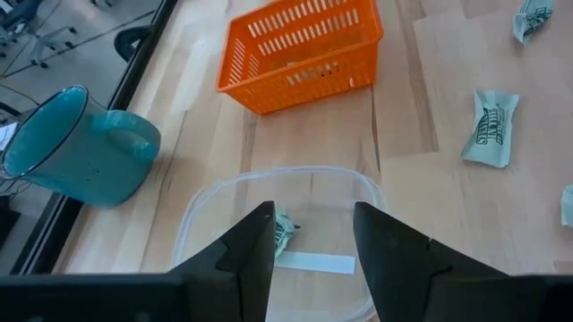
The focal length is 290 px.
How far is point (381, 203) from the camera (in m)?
0.21
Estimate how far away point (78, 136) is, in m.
0.27
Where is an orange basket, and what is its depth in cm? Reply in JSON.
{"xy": [301, 52], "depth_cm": 33.4}
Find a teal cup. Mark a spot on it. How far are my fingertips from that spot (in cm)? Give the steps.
Where the fingertips would meet: pixel (315, 214), depth ≈ 11.0 cm
Teal cup: pixel (82, 150), depth ≈ 27.2 cm
Forward = object depth - fingertip depth = 27.2 - 11.0 = 16.2 cm
Right of the fingertips ≈ -20.5 cm
Down from the fingertips ≈ -3.2 cm
Distance = sqrt(forward^2 + right^2 + down^2) = sqrt(16.2^2 + (-20.5)^2 + (-3.2)^2) = 26.3 cm
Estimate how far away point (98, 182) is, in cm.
29.6
